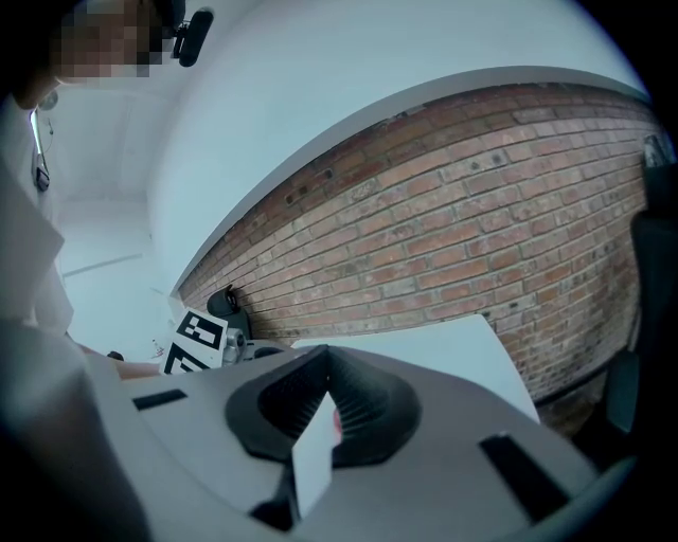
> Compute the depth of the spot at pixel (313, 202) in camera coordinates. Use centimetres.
56.3 centimetres.
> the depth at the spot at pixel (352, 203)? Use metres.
0.509 metres.
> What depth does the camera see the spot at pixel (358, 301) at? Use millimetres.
582 millimetres.
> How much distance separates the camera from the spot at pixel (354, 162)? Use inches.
18.5 inches.
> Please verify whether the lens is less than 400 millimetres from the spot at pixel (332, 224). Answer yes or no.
No.
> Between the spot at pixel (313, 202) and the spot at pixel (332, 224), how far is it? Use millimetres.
114 millimetres.
